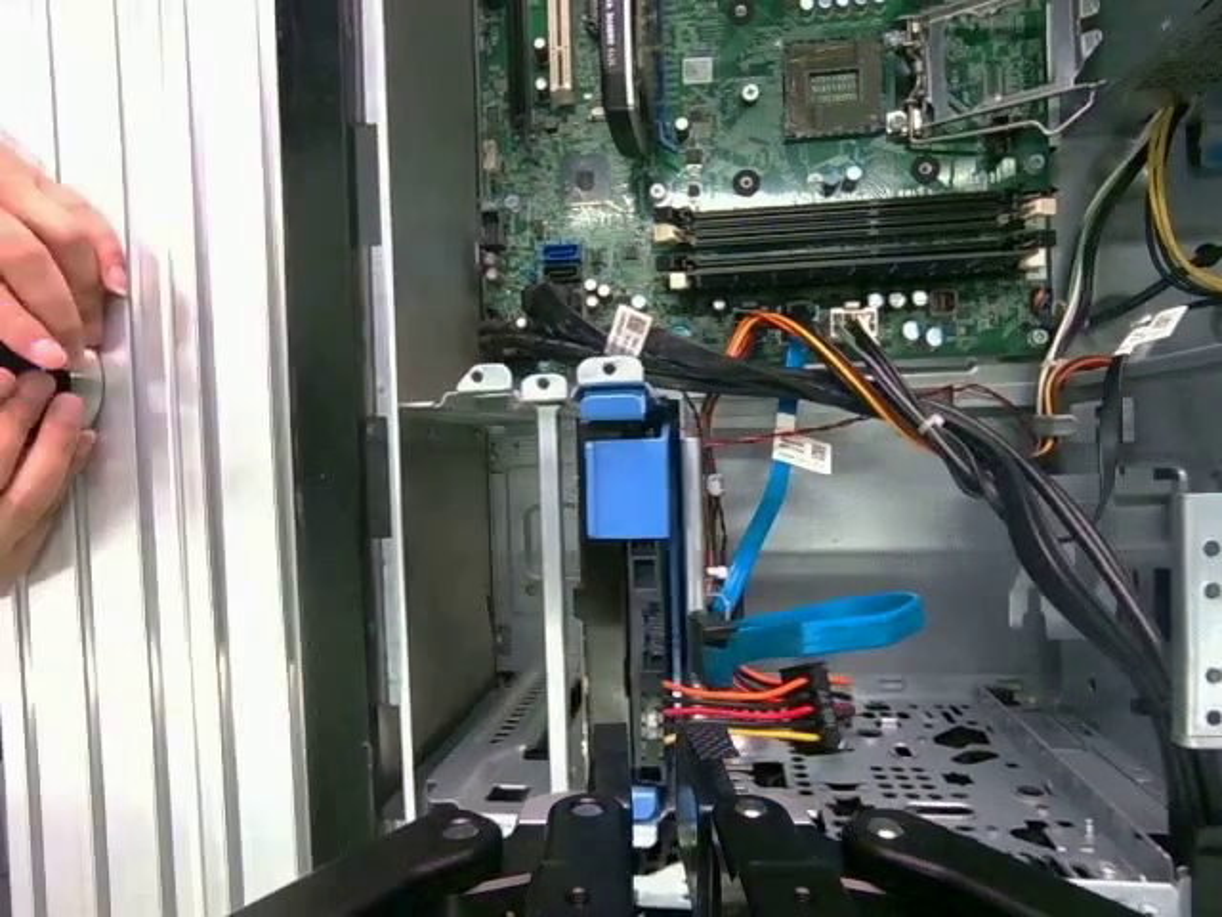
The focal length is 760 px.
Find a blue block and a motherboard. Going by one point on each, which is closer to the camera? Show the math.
Blue block: at (625, 469), depth ≈ 20.1 cm
Motherboard: at (697, 163), depth ≈ 33.6 cm
Depths: 20.1 < 33.6
Closer: blue block
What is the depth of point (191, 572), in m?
0.40
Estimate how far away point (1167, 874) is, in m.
0.19
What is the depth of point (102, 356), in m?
0.40
